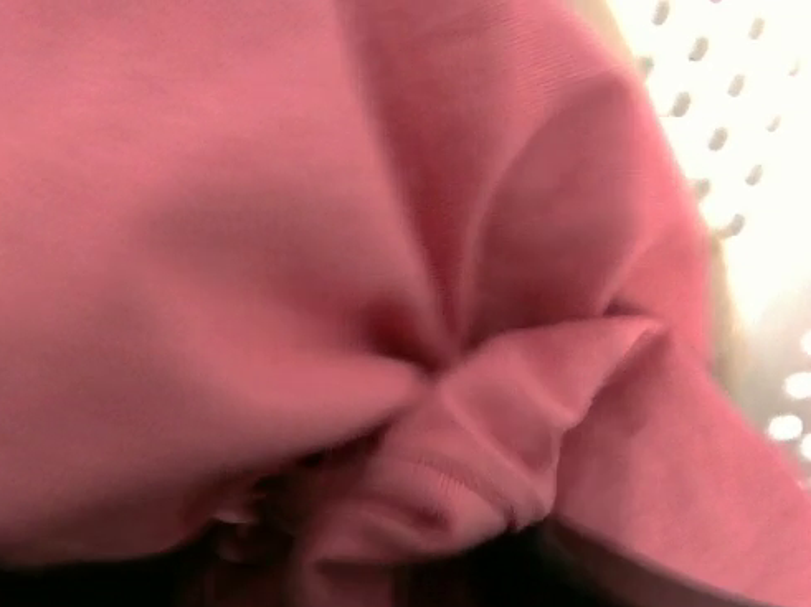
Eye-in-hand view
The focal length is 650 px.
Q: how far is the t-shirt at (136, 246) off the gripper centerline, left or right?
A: Should be 2.4 cm to the left.
